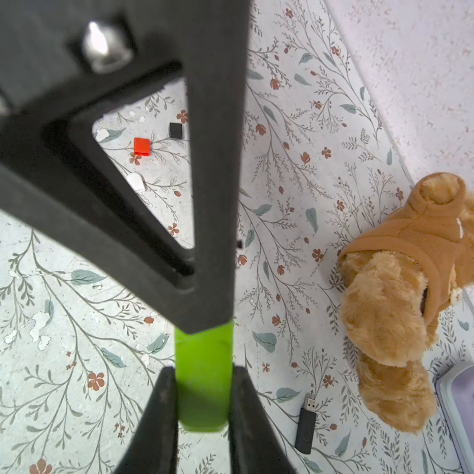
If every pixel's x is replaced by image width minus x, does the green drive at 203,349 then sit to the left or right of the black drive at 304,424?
Right

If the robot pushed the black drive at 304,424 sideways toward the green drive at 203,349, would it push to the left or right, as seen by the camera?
Left

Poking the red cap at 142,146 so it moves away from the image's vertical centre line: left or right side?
Right

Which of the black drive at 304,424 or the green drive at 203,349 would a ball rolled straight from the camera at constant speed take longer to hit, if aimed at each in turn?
The black drive

